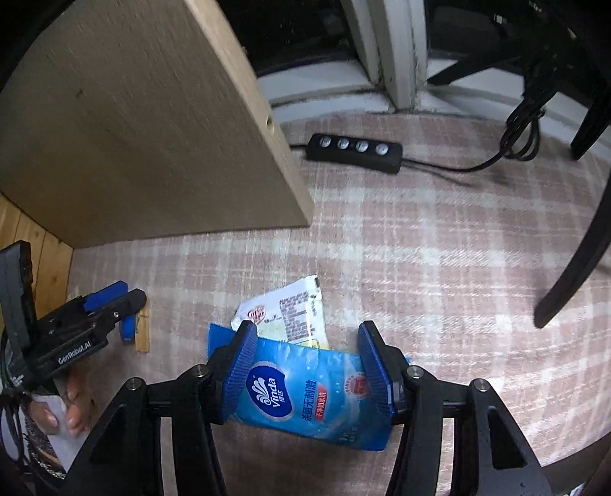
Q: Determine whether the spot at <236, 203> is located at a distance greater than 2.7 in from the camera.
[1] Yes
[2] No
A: 1
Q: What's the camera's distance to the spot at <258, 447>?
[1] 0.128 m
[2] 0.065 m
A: 1
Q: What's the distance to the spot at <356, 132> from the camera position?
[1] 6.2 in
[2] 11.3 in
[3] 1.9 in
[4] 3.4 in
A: 1
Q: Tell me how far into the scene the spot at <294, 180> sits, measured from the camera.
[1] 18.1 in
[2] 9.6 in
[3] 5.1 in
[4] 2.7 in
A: 3
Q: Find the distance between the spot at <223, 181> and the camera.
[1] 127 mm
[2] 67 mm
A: 1
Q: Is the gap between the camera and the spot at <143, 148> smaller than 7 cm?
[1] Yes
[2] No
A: 2
